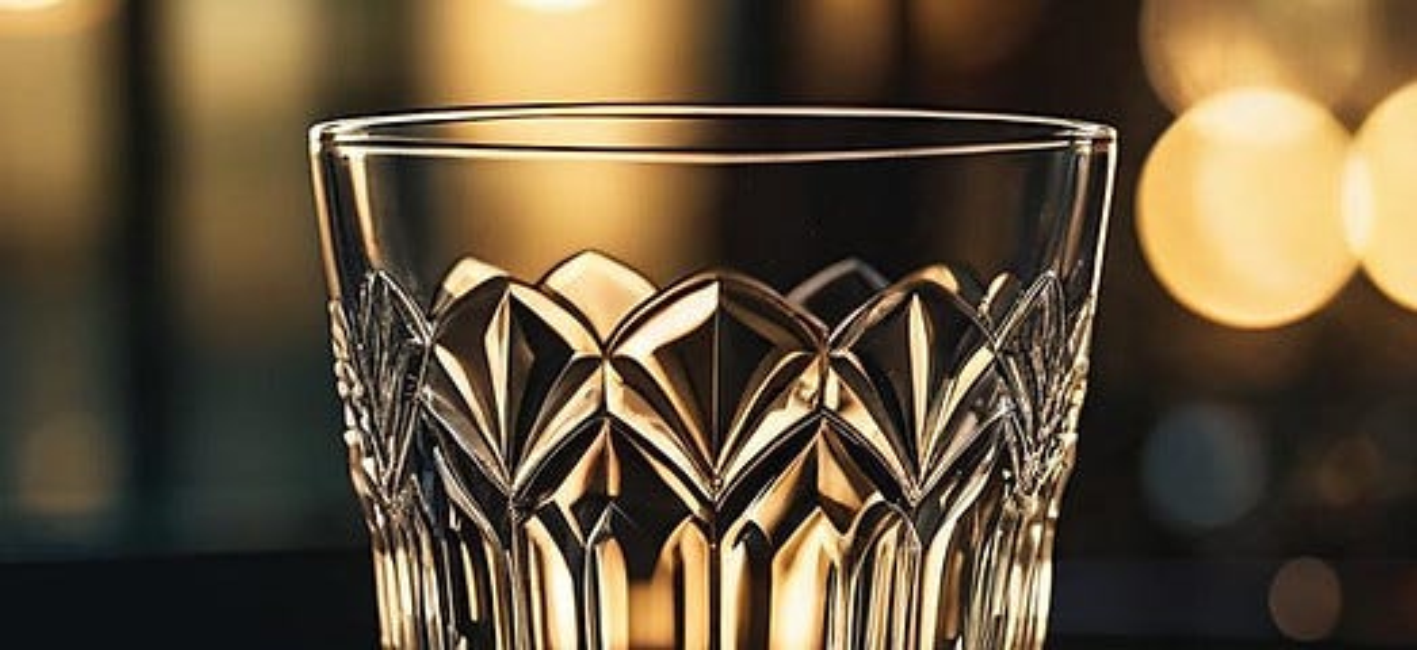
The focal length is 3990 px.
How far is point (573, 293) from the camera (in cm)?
41.0
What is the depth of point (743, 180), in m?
0.40
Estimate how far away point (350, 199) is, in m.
0.42
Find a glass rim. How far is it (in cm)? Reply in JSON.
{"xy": [467, 147], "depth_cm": 40.6}
